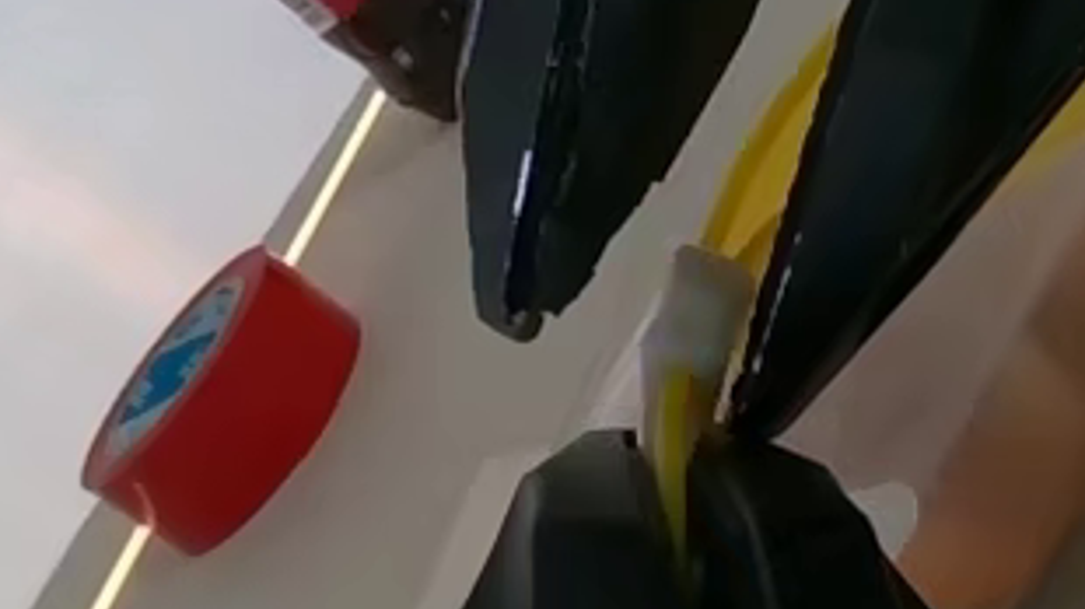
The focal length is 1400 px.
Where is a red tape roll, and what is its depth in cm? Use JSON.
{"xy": [232, 397], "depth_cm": 48.1}
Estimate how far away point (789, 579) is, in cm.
7.0
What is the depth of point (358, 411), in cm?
47.2
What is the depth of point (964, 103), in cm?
8.6
